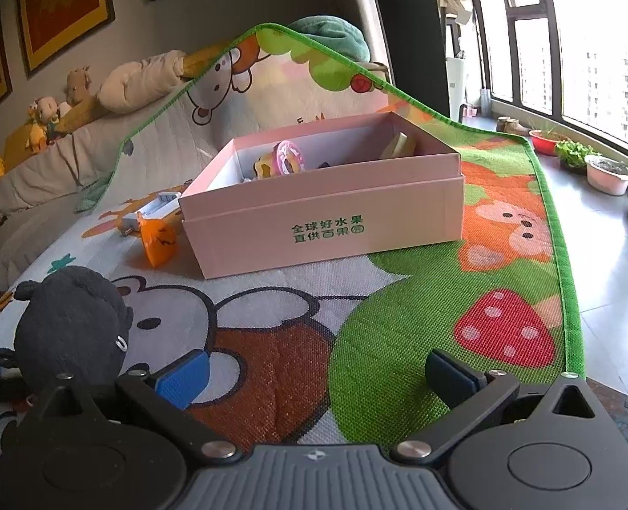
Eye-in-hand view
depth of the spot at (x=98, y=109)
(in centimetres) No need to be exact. About 119 centimetres
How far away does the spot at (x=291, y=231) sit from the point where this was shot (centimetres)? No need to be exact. About 23 centimetres
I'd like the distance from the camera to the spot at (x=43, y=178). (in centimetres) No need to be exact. About 132 centimetres
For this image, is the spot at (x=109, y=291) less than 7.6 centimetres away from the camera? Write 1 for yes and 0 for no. 0
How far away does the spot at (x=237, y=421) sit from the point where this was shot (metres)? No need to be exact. About 0.14 metres
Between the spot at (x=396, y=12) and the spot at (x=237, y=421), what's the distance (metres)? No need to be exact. About 1.26 metres
